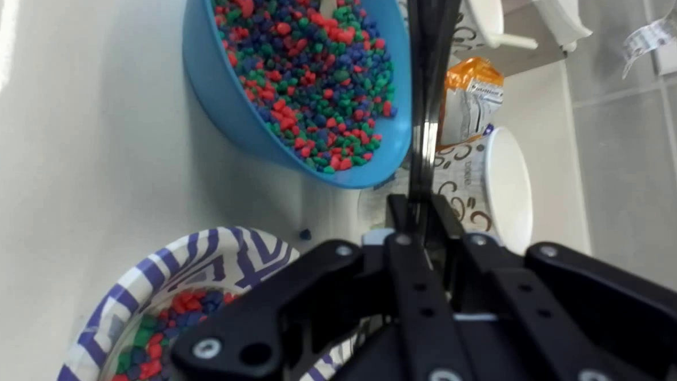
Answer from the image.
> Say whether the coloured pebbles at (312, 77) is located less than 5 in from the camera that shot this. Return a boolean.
false
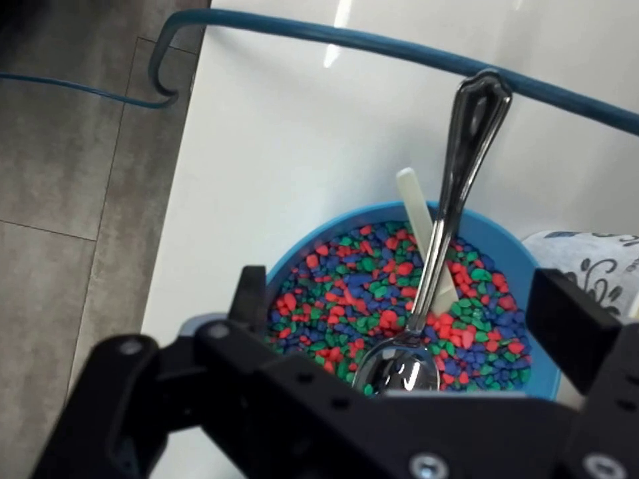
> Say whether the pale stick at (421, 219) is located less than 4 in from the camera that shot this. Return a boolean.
false
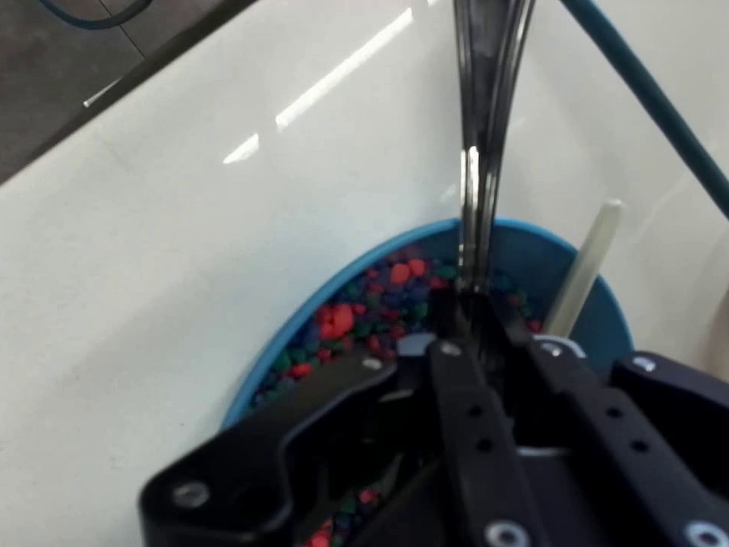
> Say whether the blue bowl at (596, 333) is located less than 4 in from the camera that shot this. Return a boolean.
false
